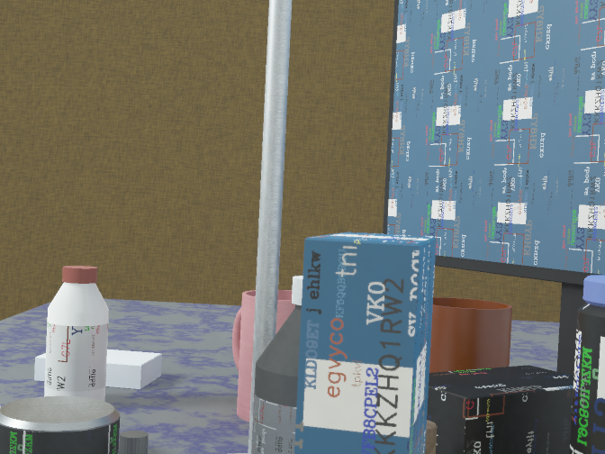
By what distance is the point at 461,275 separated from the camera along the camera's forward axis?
278.6 centimetres

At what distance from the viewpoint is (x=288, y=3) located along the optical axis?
1.702 ft

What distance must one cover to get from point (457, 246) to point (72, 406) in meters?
0.47

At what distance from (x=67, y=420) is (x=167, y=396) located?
237mm

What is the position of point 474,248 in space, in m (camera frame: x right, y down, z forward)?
(0.178, 0.022, 0.897)

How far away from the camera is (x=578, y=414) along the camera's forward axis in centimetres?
48.4

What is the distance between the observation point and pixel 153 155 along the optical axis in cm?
287.6

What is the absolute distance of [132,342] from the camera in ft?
3.54

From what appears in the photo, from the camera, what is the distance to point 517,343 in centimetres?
124.3

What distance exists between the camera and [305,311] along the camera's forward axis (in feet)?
0.98

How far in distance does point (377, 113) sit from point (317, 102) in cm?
20.0

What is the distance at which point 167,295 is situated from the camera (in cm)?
288.2

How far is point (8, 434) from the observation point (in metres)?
0.56

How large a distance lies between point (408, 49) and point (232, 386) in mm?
438

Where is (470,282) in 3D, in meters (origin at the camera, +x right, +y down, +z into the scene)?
(0.539, 0.178, 2.784)

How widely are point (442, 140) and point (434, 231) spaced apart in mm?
101

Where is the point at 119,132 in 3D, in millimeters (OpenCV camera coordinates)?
(-618, -318, 2886)

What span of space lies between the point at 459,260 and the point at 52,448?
0.50m

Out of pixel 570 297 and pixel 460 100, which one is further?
pixel 460 100
